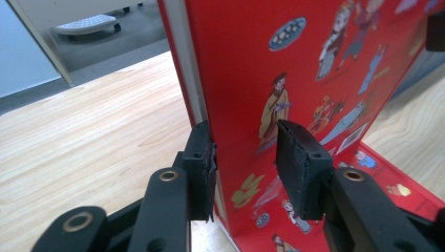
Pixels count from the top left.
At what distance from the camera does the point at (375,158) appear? Around 26.3 centimetres
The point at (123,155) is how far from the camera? Around 28.3 centimetres
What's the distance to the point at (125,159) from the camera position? Around 27.9 centimetres
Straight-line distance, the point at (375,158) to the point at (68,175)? Around 36.0 centimetres
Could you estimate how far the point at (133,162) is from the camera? Around 27.6 centimetres
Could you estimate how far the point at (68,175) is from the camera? Around 26.8 centimetres
